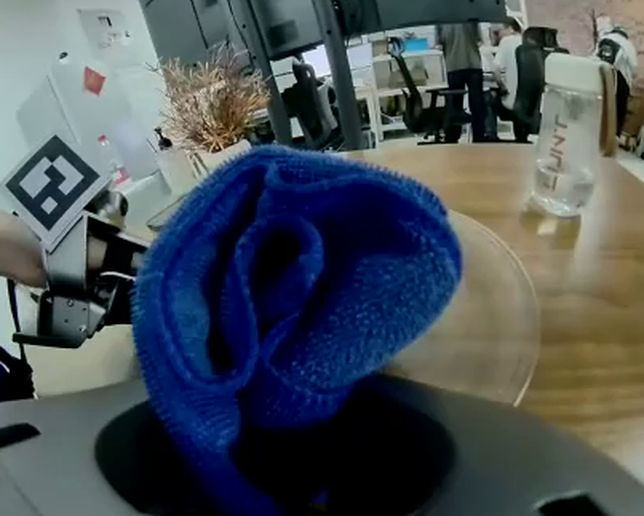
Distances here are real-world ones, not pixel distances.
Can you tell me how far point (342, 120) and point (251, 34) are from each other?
340 mm

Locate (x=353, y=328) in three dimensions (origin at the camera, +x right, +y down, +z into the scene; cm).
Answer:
(1.1, 2.4, 8.0)

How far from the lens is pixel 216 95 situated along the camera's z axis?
34.2cm

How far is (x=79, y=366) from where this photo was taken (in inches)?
6.80

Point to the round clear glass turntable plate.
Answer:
[502, 317]

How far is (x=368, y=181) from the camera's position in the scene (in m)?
0.076

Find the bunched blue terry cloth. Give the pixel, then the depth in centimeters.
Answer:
[294,286], 8.3 centimeters

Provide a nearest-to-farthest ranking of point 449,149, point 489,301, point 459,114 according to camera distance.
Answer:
point 489,301
point 449,149
point 459,114

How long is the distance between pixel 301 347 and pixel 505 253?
196mm

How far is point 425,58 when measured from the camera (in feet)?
7.105

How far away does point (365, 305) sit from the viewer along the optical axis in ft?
0.266

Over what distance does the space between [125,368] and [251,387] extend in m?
0.191

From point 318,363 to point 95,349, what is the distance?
0.281 meters

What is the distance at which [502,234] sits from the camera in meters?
0.217

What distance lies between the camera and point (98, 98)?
2.837ft

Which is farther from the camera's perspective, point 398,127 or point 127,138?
point 398,127

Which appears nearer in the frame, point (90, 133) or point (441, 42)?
point (90, 133)

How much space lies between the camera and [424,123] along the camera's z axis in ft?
6.375

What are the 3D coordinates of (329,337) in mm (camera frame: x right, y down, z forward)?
(3, 27, 81)
